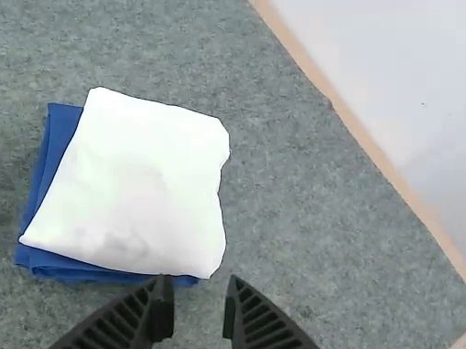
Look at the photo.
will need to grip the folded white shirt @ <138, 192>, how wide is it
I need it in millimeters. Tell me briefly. Approximately 120mm.
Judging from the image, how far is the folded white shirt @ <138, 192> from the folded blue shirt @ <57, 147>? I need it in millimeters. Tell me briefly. Estimated: 72mm.
